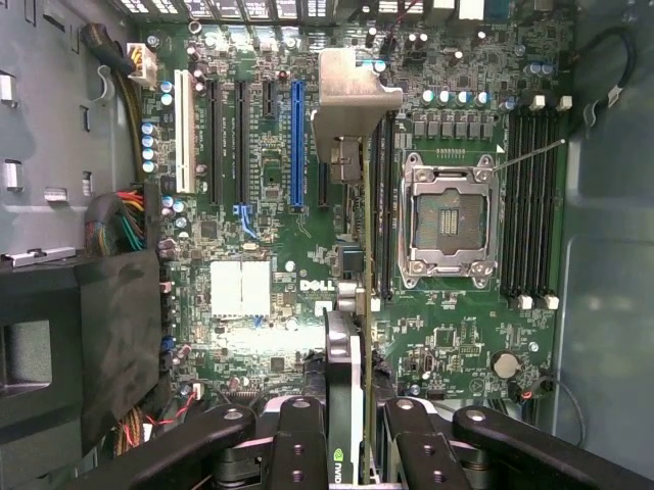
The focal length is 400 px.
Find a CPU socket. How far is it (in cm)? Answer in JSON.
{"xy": [450, 219], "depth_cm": 30.6}
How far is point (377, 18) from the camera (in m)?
0.288
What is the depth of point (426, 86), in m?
0.298
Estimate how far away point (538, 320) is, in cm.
31.9
